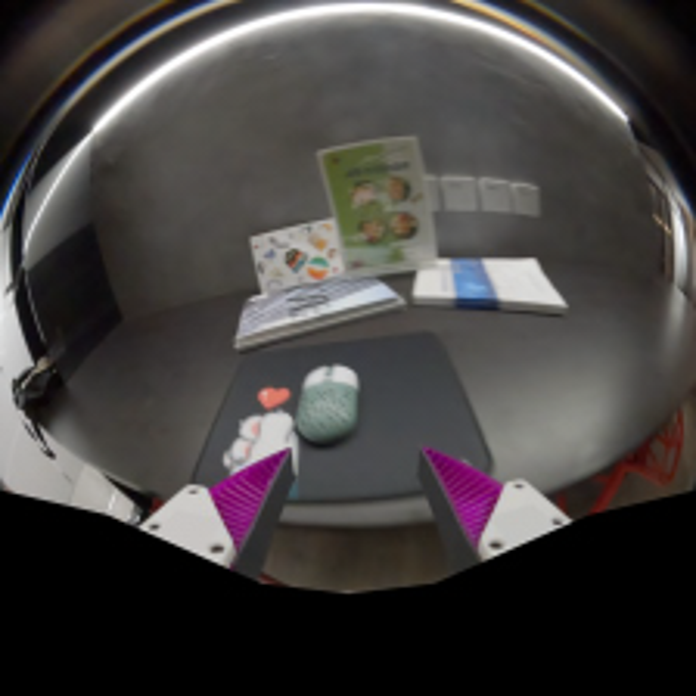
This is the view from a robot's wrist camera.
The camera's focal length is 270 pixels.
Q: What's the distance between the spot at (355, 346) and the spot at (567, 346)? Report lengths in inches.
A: About 13.1 inches
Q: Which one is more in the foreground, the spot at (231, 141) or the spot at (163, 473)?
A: The spot at (163, 473)
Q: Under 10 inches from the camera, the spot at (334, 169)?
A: No
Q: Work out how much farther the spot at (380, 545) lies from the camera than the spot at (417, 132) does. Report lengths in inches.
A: About 17.7 inches
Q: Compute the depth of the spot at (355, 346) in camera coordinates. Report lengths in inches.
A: About 15.4 inches
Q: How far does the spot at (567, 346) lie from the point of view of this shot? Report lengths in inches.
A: About 12.3 inches
